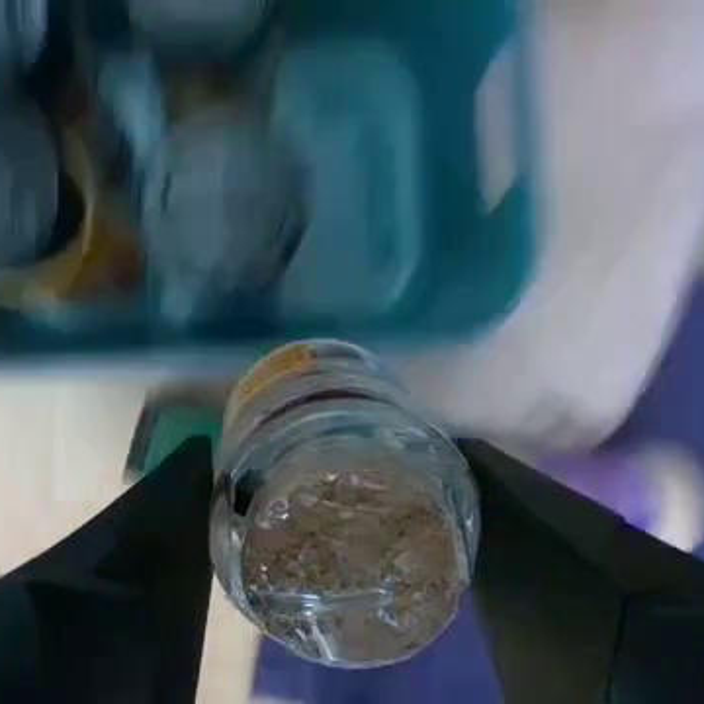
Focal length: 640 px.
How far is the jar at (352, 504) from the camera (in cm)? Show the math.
True span ≈ 3.7 cm
Opposite edges: (215, 493), (478, 515)
Span in the image = √((478 - 215)² + (515 - 493)²) = 264 px
Depth = focal length × true span / span in the image = 640 × 3.7 / 264 = 9.0 cm
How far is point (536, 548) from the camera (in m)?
0.074
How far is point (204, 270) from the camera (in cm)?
25.6
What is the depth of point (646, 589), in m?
0.059
